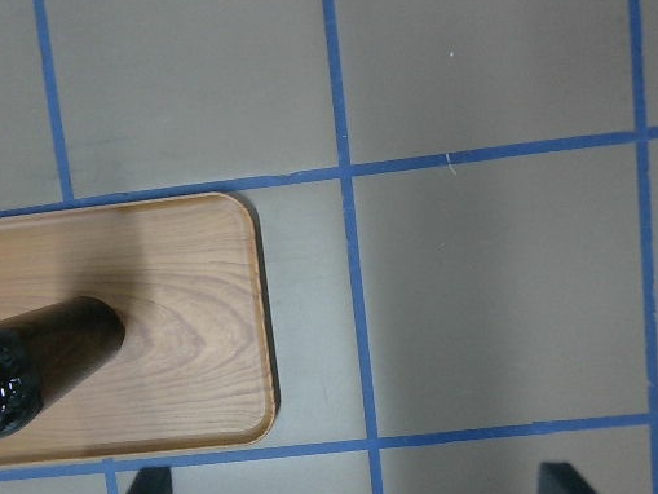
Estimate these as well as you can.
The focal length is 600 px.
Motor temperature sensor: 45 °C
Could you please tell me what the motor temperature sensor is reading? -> The motor temperature sensor is reading 45 °C.
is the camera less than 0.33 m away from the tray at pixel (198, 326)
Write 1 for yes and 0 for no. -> 0
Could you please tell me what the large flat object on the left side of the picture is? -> It is a wooden-looking tray.
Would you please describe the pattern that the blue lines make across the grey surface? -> The blue lines cross one another to form a grid.
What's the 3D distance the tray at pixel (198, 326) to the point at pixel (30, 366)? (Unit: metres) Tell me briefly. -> Estimated: 0.167 m.
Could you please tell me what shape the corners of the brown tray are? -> They are rounded.
